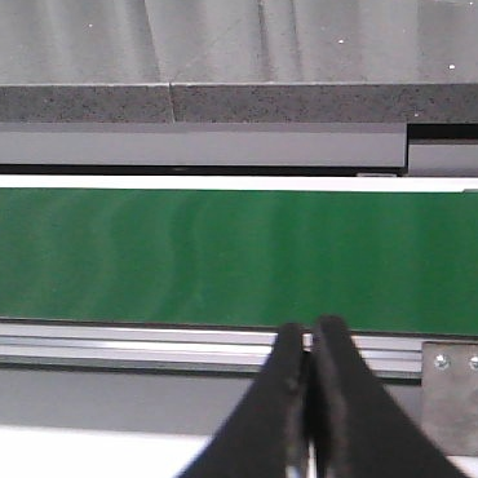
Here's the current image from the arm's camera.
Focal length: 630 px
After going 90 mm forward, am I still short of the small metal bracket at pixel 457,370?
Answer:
Yes
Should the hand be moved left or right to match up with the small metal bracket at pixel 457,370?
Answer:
Hmm, right.
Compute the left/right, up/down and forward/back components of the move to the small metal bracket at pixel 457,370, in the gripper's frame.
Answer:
The gripper should go 67 mm to the right, 107 mm down and 147 mm forward.
